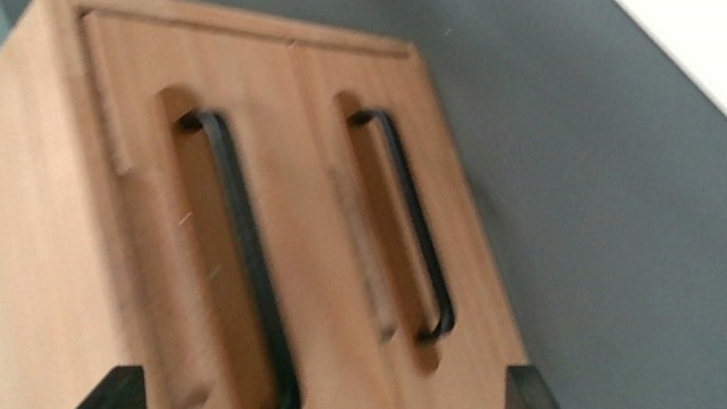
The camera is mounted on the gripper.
How far to go forward till I'm level with the black handle located at [197, 119]? Roughly is fine.
Answer:
0.19 m
Work out how much the end effector should move sideways and vertically to point at the black handle located at [197, 119]. Roughly is fine.
Answer:
0.08 m to the left, 0.06 m up
